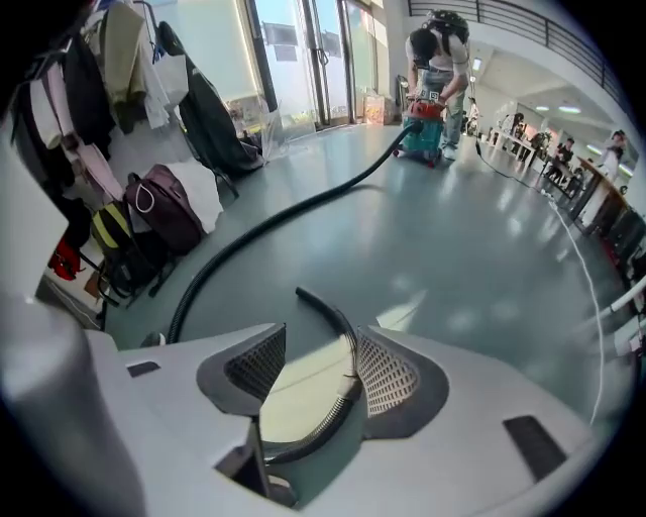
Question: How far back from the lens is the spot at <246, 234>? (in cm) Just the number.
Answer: 58.3

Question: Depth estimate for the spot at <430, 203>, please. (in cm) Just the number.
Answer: 62.7

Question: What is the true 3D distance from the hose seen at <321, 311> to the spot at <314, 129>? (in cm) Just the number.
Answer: 224.1

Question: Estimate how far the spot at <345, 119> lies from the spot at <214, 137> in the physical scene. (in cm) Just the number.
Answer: 229.9

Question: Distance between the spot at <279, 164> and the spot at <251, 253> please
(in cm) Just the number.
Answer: 95.9

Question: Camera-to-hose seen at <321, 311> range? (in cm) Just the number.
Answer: 39.0

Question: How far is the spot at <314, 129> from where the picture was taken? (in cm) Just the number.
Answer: 171.2

